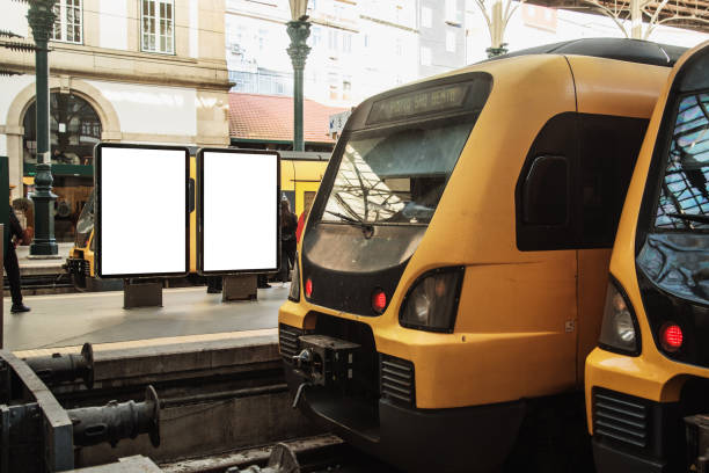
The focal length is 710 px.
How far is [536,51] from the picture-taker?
16.5 feet

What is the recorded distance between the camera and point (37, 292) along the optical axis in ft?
42.7

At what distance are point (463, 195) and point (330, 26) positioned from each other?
3323cm

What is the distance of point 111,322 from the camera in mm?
7078

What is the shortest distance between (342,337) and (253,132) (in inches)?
880

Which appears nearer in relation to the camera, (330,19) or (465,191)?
(465,191)

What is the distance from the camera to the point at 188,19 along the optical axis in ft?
81.2

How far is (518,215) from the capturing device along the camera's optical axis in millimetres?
3865

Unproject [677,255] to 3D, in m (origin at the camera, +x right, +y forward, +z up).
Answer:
(1.39, 3.07, -0.08)

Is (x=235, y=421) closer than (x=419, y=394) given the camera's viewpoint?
No

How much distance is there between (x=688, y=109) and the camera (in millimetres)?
3379

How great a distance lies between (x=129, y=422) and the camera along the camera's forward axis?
3.41 m

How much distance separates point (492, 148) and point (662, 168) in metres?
0.85

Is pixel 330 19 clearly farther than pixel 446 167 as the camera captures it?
Yes

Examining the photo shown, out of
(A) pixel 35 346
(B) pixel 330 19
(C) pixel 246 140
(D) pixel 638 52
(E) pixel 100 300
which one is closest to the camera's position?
(D) pixel 638 52

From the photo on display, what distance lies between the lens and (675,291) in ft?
9.64

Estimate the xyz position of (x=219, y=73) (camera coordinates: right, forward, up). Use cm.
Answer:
(-477, 2516, 575)

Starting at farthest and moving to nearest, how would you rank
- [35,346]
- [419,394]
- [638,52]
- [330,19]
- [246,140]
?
[330,19], [246,140], [35,346], [638,52], [419,394]

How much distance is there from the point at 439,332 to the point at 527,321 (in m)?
0.53

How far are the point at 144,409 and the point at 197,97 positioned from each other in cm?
2264

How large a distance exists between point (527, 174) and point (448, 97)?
0.71m

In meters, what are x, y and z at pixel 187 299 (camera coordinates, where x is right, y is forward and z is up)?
(-2.15, 9.14, -0.81)

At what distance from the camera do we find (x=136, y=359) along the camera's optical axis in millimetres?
5039
